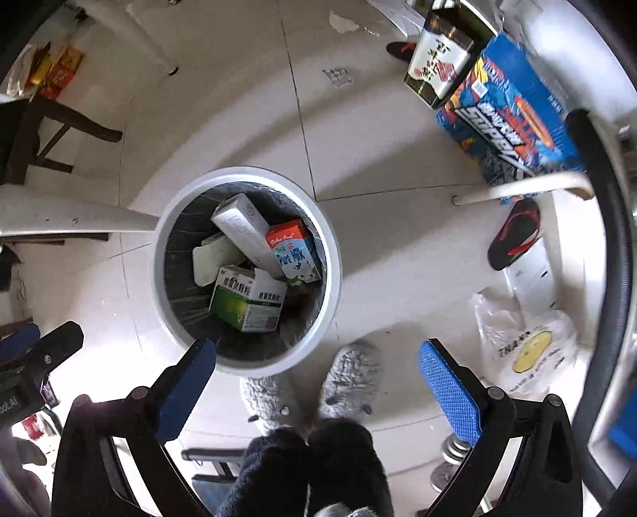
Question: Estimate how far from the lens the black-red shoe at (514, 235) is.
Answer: Somewhere near 46.2 centimeters.

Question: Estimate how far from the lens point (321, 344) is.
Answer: Somewhere near 53.5 centimeters.

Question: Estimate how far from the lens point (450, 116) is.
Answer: Somewhere near 42.2 centimeters.

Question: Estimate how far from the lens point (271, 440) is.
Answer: Somewhere near 40.4 centimeters.

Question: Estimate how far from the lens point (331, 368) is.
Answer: Somewhere near 53.7 centimeters.

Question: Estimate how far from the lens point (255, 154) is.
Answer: Somewhere near 51.8 centimeters.

